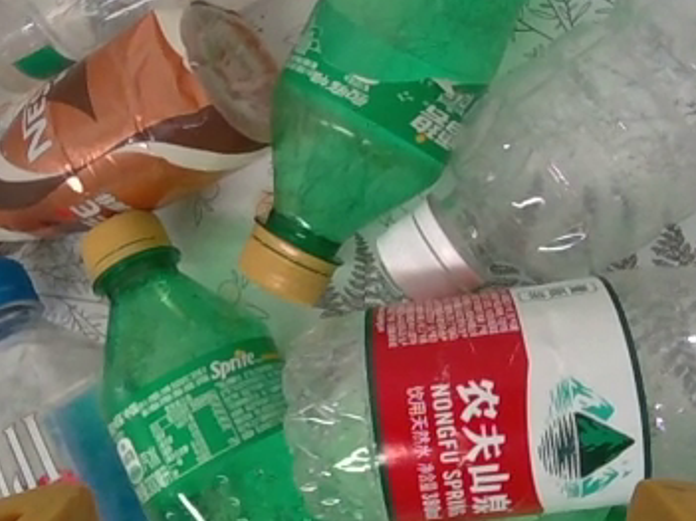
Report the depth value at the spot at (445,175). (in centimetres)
23.4 centimetres.

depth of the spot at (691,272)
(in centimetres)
20.5 centimetres.

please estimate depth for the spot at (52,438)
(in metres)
0.254 metres.

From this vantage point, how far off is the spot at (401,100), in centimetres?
22.4 centimetres.

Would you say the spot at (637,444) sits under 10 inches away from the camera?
Yep.

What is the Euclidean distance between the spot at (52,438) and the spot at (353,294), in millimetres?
111 millimetres.

